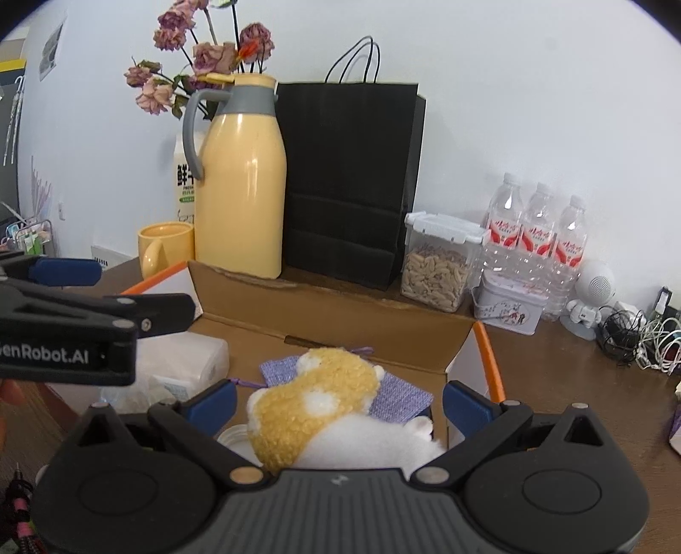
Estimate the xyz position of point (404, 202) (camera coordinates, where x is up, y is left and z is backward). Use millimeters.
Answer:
(156, -93, -447)

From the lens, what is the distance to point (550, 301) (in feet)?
1.522

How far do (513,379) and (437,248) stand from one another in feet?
0.683

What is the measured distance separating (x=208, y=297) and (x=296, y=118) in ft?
1.091

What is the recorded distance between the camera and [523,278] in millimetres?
457

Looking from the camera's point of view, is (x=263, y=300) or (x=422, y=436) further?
(x=263, y=300)

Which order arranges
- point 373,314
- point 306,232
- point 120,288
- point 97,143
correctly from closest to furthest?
point 373,314 → point 120,288 → point 306,232 → point 97,143

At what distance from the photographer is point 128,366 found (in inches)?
3.07

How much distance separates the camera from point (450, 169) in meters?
0.496

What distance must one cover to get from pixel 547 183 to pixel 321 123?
398mm

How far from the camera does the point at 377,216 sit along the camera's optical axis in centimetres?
46.3

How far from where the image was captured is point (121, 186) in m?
0.815

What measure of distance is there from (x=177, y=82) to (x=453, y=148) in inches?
21.03

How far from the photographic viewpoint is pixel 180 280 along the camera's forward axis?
1.060 ft

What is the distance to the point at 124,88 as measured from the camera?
662 millimetres

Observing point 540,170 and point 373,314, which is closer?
point 373,314

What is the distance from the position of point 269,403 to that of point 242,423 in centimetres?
8.7

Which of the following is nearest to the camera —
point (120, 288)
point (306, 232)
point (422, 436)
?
point (422, 436)

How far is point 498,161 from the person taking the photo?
0.456 meters

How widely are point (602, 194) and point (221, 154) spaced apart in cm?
62.5

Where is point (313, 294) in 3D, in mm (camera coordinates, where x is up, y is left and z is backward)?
(13, 28, -316)

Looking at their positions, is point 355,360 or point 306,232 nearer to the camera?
point 355,360

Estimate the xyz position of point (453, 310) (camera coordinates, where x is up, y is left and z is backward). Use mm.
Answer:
(-3, -168, -455)
